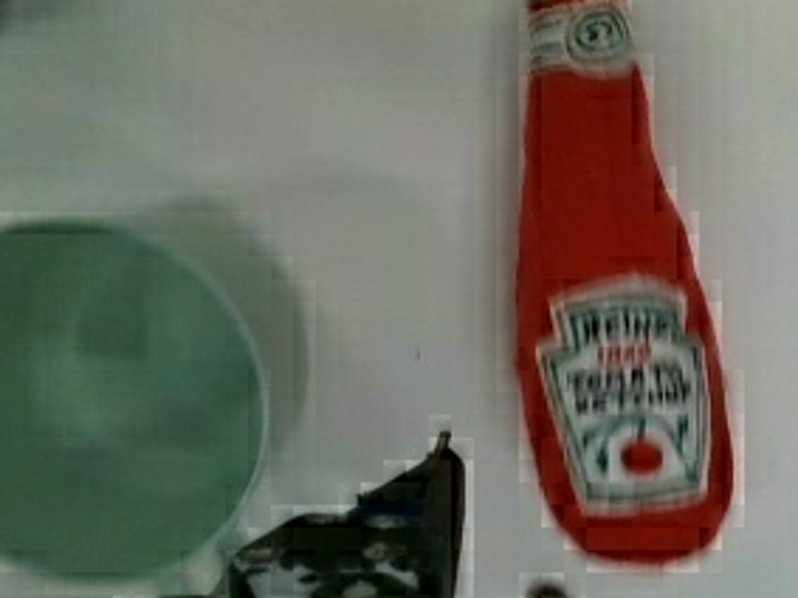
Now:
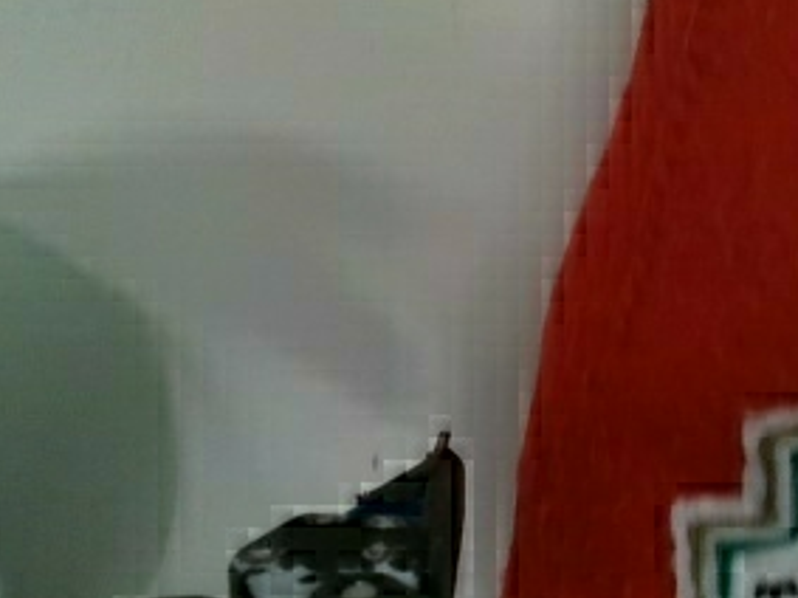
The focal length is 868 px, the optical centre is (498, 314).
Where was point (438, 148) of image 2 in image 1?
[473, 272]
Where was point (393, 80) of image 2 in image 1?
[448, 238]
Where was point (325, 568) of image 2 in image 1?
on the gripper
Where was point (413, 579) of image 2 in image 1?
on the gripper
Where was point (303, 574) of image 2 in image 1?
on the gripper
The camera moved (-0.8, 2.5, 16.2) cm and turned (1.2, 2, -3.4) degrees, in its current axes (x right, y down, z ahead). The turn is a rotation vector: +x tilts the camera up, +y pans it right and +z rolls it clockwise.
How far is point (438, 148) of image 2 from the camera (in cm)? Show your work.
In image 1: (473, 272)
Lens distortion: small
Without the rotation = (473, 272) rotated by (-1.2, -2, 3.4) degrees = (445, 288)
Shift in y = 288 − 148 = 140 px
Pixels from centre = 288 − 314 = -26 px
Depth = (focal length × move down − pixels from centre × move ahead) ÷ shift = (868 × 2.5 − (-26) × 16.2) ÷ 140 = (2170 − (-421.2)) ÷ 140 = 2591.2 ÷ 140 = 18.5 cm
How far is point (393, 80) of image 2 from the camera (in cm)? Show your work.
In image 1: (448, 238)
Lens distortion: small
Without the rotation = (448, 238) rotated by (-1.2, -2, 3.4) degrees = (422, 252)
Shift in y = 252 − 80 = 172 px
Pixels from centre = 252 − 314 = -62 px
Depth = (focal length × move down − pixels from centre × move ahead) ÷ shift = (868 × 2.5 − (-62) × 16.2) ÷ 172 = (2170 − (-1004.4)) ÷ 172 = 3174.4 ÷ 172 = 18.5 cm
